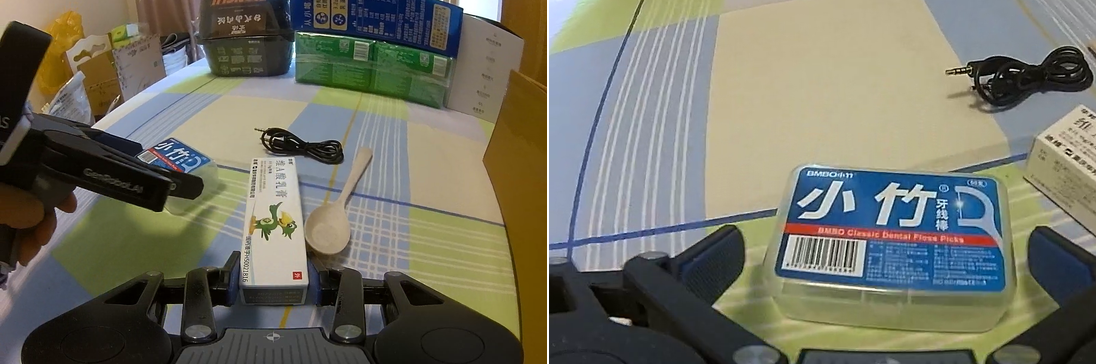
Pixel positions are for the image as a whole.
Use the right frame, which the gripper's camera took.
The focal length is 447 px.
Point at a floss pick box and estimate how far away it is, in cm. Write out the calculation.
Location: (894, 246)
Endpoints: (770, 241), (1013, 258)
Size in the image = sqrt((1013 - 770)^2 + (258 - 241)^2) = 244 px
Real size ≈ 8.2 cm
Distance from the camera = focal length * real size / size in the image = 447 * 8.2 / 244 = 15.0 cm
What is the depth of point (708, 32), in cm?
27.8
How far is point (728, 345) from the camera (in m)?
0.062
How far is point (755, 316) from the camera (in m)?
0.151
